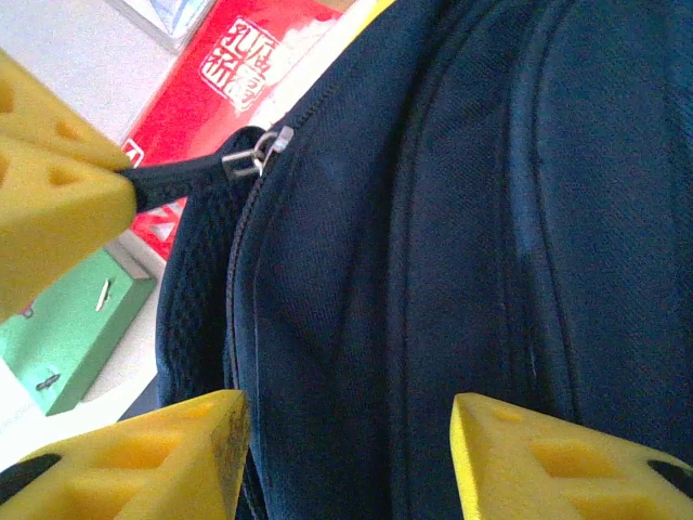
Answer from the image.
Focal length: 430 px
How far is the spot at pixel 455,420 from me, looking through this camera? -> 89mm.
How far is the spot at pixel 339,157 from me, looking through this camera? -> 104mm.
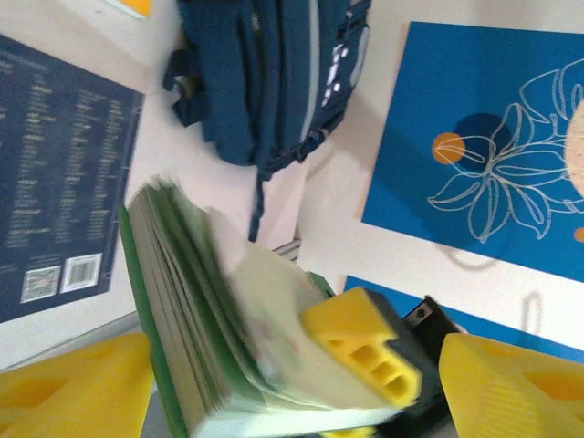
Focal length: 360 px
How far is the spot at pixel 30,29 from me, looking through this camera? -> 225mm.
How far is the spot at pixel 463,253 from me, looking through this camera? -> 713mm.
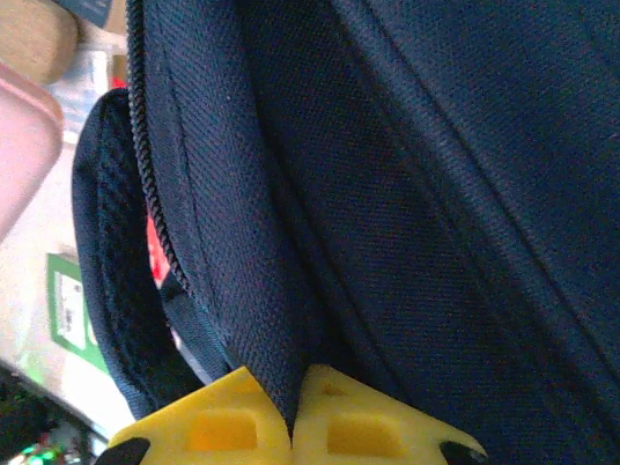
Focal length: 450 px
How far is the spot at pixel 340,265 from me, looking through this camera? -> 100mm.
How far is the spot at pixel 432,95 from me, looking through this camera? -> 88mm.
